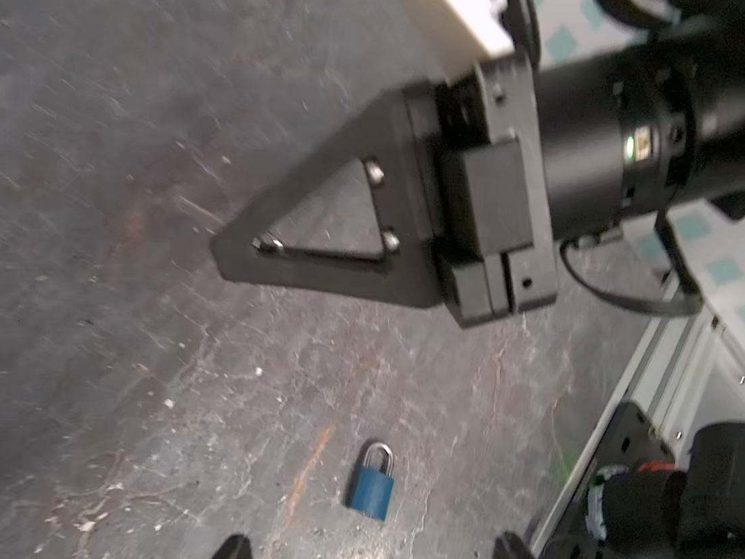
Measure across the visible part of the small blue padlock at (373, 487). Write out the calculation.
Physical size ≈ 4.4 cm
Edges: (366, 514), (385, 443)
Apparent size = sqrt((385 - 366)^2 + (514 - 443)^2) = 73 px
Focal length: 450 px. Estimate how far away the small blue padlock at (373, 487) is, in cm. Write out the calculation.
Distance = focal length * physical size / apparent size = 450 * 4.4 / 73 = 27.1 cm
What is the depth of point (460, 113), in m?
0.129
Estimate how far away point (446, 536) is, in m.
0.303
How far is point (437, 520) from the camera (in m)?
0.304
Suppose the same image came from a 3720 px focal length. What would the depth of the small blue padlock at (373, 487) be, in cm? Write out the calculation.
Distance = focal length * physical size / apparent size = 3720 * 4.4 / 73 = 224.2 cm
